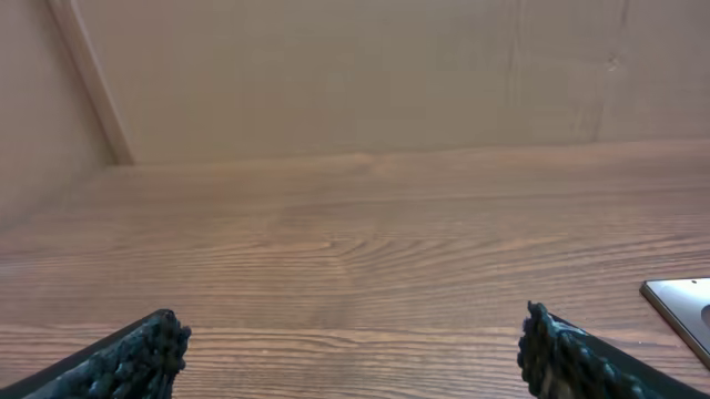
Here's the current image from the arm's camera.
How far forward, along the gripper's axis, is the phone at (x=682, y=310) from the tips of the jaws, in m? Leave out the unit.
0.142

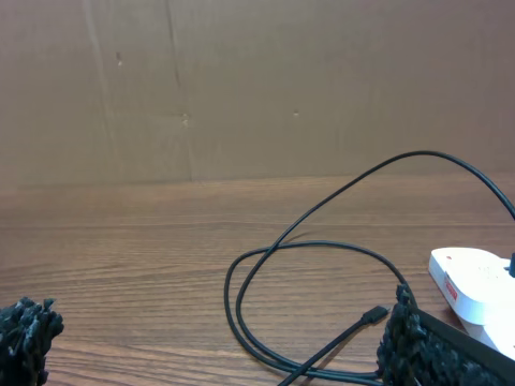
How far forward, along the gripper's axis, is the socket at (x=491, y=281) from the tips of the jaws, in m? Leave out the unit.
0.148

